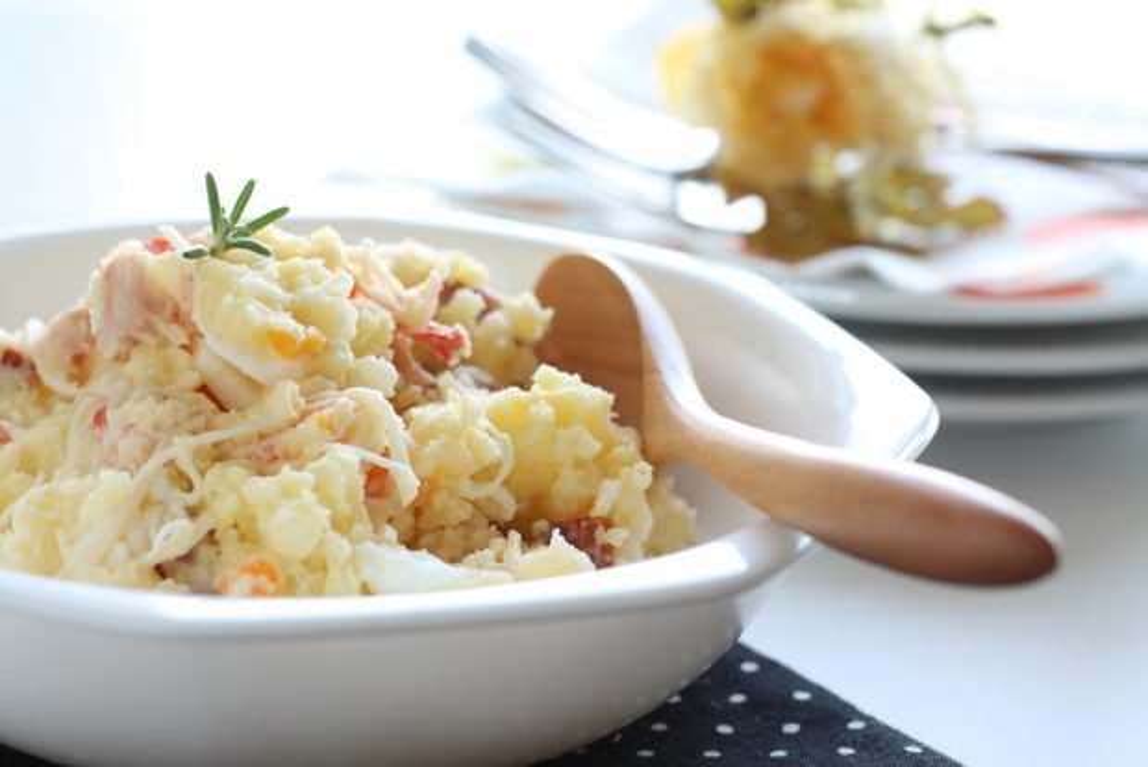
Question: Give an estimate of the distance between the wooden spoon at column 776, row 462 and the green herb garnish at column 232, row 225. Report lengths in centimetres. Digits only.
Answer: 16

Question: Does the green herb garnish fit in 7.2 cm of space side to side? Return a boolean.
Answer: true

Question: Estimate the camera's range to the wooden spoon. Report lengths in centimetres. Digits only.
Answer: 75

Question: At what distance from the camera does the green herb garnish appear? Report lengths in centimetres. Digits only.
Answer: 79

